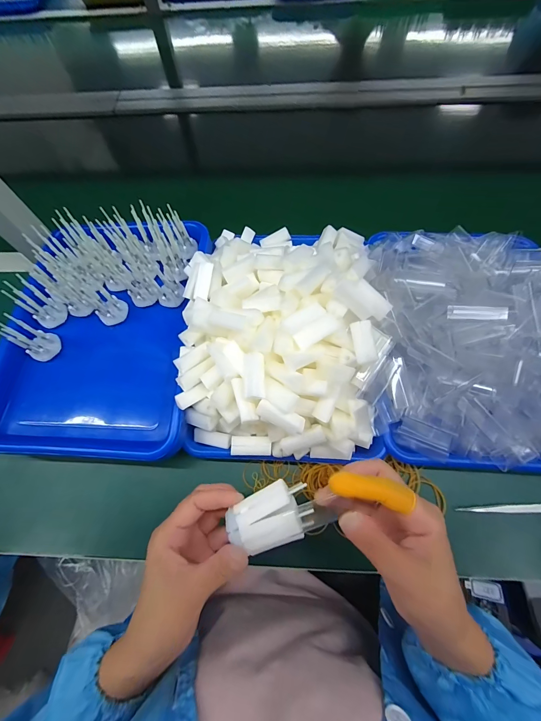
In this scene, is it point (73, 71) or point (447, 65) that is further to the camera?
point (447, 65)

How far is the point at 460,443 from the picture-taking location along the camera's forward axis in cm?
32.8

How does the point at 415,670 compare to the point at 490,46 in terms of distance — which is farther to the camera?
the point at 490,46

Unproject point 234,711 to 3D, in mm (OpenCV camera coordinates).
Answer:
(-25, 245, 205)

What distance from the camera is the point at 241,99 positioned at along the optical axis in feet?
2.971

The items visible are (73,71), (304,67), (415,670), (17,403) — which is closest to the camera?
(415,670)

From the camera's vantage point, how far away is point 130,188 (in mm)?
1260

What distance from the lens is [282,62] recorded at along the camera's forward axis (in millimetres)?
1537

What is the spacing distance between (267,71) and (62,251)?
1.881 meters

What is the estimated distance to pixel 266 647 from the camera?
0.865 ft

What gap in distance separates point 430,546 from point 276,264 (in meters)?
0.300

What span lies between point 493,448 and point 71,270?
0.581m

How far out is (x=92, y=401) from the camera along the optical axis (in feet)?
1.457

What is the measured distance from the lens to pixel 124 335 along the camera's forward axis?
43.9 centimetres

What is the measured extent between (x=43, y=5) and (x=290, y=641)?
178.0cm

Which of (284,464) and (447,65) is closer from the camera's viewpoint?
(284,464)

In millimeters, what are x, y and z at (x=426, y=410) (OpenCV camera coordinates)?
(176, 57, 332)

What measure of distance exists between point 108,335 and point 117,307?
0.058 metres

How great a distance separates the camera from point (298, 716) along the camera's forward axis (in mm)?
205

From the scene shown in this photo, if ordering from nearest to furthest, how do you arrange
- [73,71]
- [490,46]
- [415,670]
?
[415,670]
[73,71]
[490,46]

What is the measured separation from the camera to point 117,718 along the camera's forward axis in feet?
0.727

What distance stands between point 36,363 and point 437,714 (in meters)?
0.549

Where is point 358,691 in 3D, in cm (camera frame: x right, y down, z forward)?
(6.8, 25.4, 22.6)
